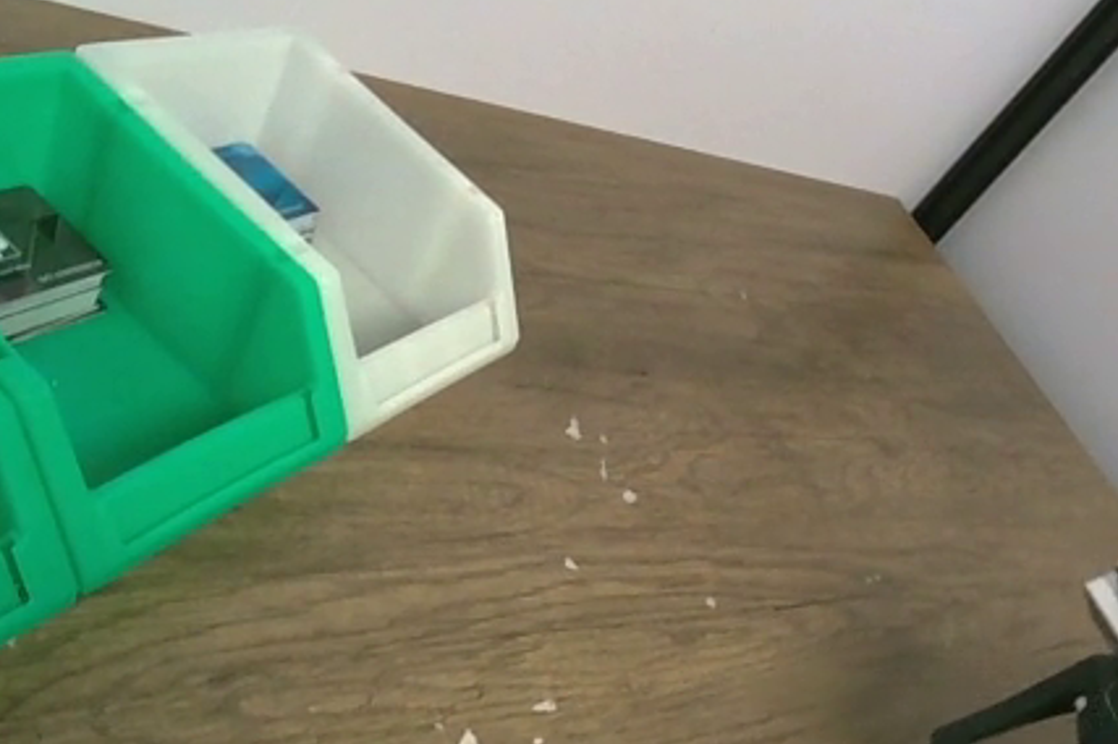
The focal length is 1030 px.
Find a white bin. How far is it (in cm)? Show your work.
Pixel: (409, 263)
Endpoints: (219, 34), (464, 377)
Apparent size = √((464 - 219)² + (377 - 34)²) = 422 px
True size ≈ 18.8 cm
Depth = focal length × true size / apparent size = 1030 × 18.8 / 422 = 45.9 cm
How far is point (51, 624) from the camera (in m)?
0.33
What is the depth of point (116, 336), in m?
0.42
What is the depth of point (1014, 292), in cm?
93.8
